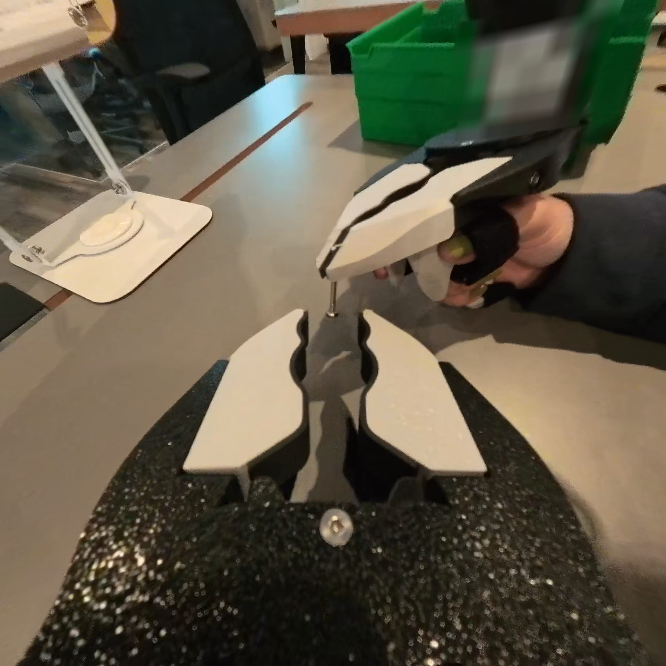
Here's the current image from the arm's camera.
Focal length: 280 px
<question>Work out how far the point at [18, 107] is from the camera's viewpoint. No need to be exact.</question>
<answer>236 centimeters</answer>
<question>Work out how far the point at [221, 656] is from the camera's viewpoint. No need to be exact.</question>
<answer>4 centimeters</answer>
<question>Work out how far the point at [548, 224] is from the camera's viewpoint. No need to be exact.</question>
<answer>16 centimeters</answer>
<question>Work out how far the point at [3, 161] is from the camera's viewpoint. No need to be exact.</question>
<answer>250 centimeters</answer>
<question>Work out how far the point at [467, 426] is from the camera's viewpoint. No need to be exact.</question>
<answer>7 centimeters</answer>
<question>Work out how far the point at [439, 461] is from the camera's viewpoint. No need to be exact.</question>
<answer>6 centimeters</answer>
